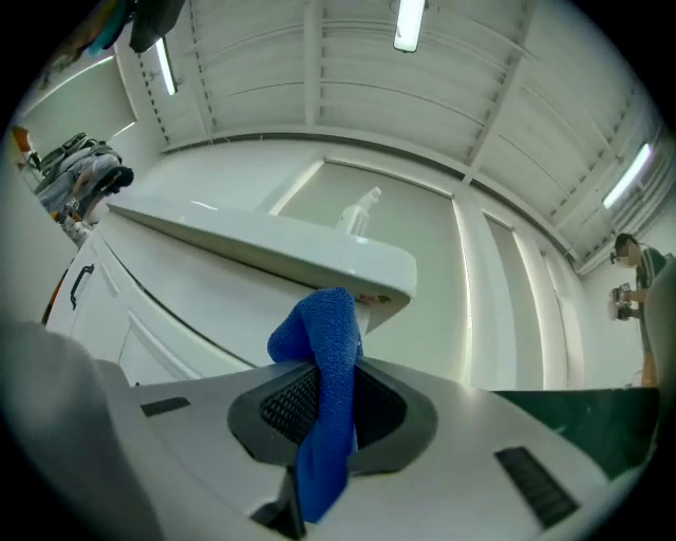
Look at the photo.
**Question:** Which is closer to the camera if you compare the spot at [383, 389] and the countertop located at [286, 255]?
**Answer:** The spot at [383, 389]

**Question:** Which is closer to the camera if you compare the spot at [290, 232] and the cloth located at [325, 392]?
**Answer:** The cloth located at [325, 392]

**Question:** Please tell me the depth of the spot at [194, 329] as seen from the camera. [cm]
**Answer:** 13.5 cm

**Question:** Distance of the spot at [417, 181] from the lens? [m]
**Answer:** 1.546 m

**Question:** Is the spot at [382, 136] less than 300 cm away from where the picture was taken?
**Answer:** Yes

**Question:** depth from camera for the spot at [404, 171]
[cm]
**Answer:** 153.6 cm

